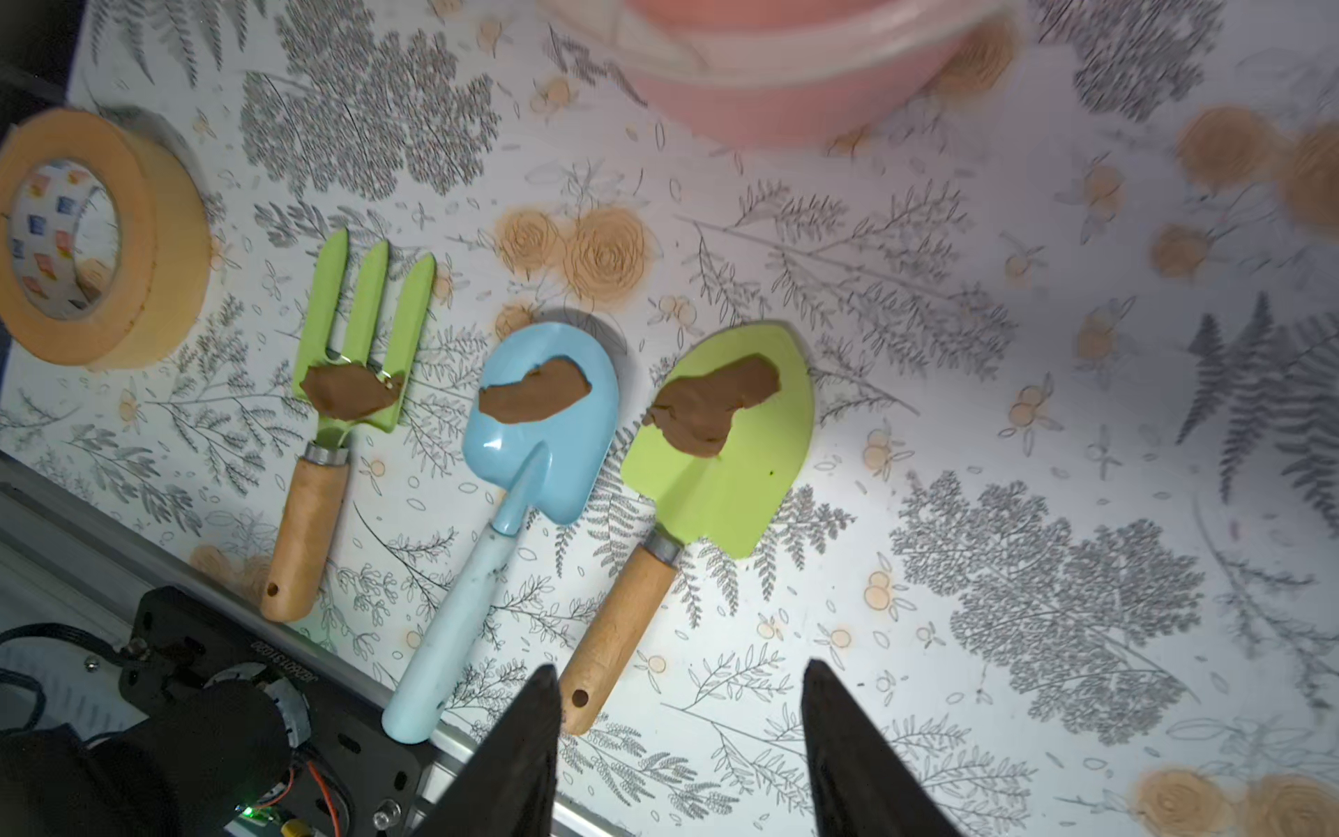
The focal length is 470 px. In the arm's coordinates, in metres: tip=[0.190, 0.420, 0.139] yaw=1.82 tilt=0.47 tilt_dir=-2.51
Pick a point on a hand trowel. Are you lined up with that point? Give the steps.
Hand trowel: at (718, 495)
Spot straight below the gripper: (727, 535)
Offset right in the picture ≈ -0.005 m
Offset up in the picture ≈ 0.017 m
Picture right, in the arm's axes = (cos(yaw), sin(yaw)) = (cos(1.82), sin(1.82)) = (-0.247, 0.969)
Picture up, in the arm's axes = (-sin(yaw), cos(yaw)) = (-0.969, -0.247)
Move = offset right · picture right + offset up · picture up = -0.005 · (-0.247, 0.969) + 0.017 · (-0.969, -0.247) = (-0.015, -0.009) m
Target = tip + move = (0.190, 0.420) + (-0.015, -0.009) = (0.175, 0.411) m
Distance to move = √((-0.015)² + (-0.009)²) = 0.017 m
Lined up (within 0.02 m)? 0.017 < 0.02, so yes
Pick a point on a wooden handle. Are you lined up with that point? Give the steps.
Wooden handle: at (318, 483)
Spot straight below the gripper: (727, 535)
Offset right in the picture ≈ -0.206 m
Offset up in the picture ≈ 0.016 m
Picture right, in the arm's axes = (cos(yaw), sin(yaw)) = (cos(1.82), sin(1.82)) = (-0.247, 0.969)
Picture up, in the arm's axes = (-sin(yaw), cos(yaw)) = (-0.969, -0.247)
Move = offset right · picture right + offset up · picture up = -0.206 · (-0.247, 0.969) + 0.016 · (-0.969, -0.247) = (0.035, -0.204) m
Target = tip + move = (0.190, 0.420) + (0.035, -0.204) = (0.225, 0.216) m
Distance to move = √(0.035² + (-0.204)²) = 0.207 m
Lined up (within 0.02 m)? 0.207 ≥ 0.02, so no
